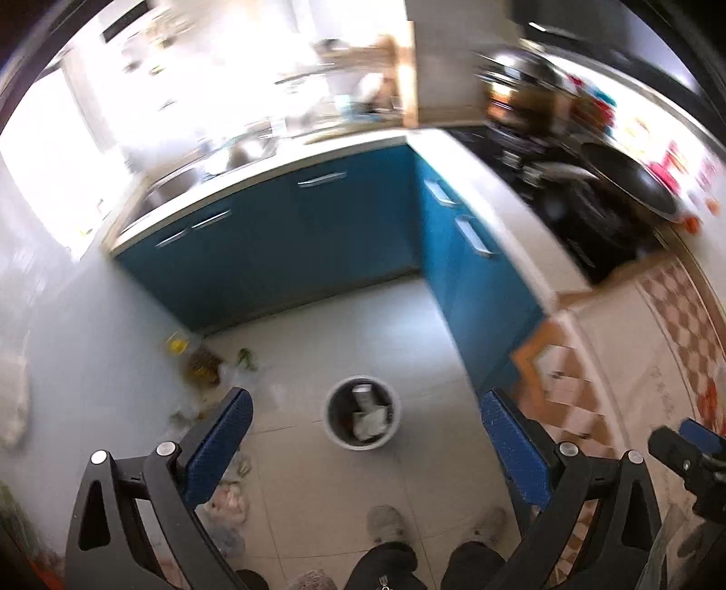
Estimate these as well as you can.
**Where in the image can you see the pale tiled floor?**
[344, 327]

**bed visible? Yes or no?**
No.

